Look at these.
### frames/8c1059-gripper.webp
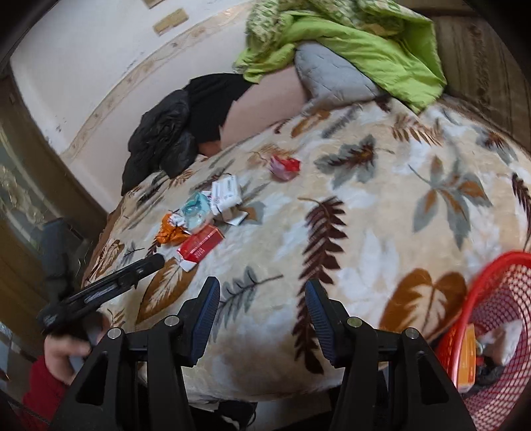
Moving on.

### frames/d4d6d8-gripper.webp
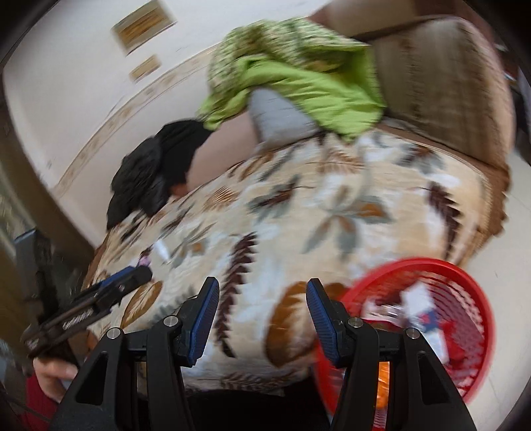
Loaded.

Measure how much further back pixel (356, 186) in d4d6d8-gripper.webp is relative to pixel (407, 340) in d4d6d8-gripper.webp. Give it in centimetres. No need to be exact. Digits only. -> 29
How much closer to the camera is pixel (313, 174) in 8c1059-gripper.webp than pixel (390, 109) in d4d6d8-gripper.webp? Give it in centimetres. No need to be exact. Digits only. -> 14
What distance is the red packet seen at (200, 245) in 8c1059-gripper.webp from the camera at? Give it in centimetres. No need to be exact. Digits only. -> 32
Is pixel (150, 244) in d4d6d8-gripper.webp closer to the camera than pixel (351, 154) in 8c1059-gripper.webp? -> nope
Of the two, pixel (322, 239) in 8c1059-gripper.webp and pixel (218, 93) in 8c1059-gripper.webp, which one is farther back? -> pixel (218, 93) in 8c1059-gripper.webp
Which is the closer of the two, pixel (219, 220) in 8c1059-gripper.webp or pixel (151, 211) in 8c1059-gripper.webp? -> pixel (219, 220) in 8c1059-gripper.webp
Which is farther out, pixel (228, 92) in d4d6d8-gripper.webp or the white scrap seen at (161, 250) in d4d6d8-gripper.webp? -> pixel (228, 92) in d4d6d8-gripper.webp
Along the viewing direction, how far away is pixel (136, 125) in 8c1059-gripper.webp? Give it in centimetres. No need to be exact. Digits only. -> 85
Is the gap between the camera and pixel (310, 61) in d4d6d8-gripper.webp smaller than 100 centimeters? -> yep
